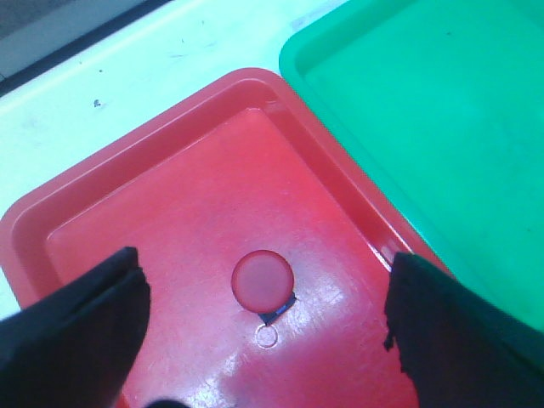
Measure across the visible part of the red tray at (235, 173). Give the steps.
Physical size ≈ 22.9 cm
Edge pixels: (127, 381), (364, 175)
Size in pixels = √((364 − 127)² + (381 − 175)²) = 314 px
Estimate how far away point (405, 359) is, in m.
0.102
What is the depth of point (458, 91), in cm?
37.9
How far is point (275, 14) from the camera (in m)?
0.423
